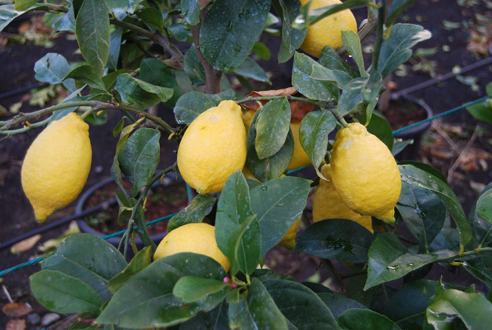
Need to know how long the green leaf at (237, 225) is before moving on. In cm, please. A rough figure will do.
approx. 8 cm
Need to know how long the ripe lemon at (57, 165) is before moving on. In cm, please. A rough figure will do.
approx. 10 cm
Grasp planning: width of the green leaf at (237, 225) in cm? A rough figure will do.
approx. 3 cm
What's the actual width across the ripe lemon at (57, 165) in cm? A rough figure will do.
approx. 6 cm
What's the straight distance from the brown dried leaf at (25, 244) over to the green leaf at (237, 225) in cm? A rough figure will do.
approx. 80 cm
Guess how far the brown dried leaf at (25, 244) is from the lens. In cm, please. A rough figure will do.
approx. 118 cm
